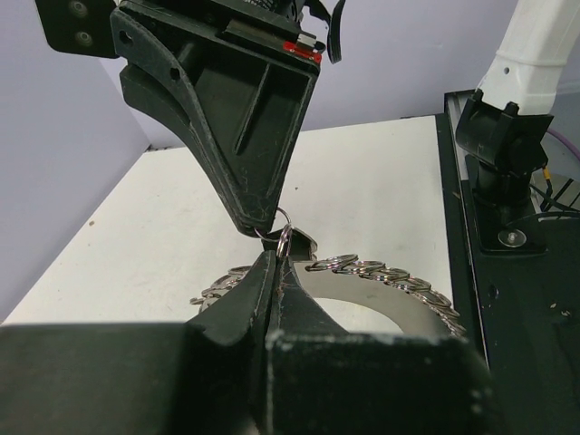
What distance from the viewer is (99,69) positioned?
2.643ft

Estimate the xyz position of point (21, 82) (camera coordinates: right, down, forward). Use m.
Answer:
(-0.488, -0.254, 0.644)

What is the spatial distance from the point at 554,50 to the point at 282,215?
15.72 inches

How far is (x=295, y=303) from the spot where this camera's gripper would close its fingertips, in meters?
0.058

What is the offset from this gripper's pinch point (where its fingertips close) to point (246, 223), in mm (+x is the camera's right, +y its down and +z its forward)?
(-13, -16, 7)

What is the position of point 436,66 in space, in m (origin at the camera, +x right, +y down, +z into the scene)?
(0.282, -0.295, 0.672)

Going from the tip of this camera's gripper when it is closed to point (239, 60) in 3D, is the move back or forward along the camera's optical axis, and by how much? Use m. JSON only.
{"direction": "forward", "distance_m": 0.022}

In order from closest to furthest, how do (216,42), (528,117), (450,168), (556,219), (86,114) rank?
(216,42), (528,117), (556,219), (450,168), (86,114)

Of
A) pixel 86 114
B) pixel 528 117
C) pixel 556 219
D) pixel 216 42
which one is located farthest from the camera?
pixel 86 114

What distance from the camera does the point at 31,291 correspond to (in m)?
0.637

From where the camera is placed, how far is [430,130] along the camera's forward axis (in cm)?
64.9

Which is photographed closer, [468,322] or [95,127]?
[468,322]

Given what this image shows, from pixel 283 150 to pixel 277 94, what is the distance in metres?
0.030

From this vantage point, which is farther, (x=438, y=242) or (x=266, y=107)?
(x=438, y=242)

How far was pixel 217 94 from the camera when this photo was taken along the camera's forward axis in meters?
0.171

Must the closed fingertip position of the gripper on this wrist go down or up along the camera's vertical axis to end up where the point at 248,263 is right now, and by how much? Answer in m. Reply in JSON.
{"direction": "down", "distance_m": 0.046}

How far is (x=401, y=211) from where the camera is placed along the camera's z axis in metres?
0.529

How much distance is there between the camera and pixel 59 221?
70.7 centimetres

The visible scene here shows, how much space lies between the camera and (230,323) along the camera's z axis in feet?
0.256

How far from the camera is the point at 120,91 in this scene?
2.834 feet

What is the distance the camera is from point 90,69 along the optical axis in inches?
30.79

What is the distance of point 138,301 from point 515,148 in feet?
1.789

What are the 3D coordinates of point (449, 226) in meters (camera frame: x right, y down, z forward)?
(0.221, 0.006, 0.486)

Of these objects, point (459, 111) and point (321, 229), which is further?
point (459, 111)

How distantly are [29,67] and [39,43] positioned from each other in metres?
0.056

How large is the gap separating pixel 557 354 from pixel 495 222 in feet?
0.573

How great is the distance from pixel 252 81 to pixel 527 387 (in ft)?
1.189
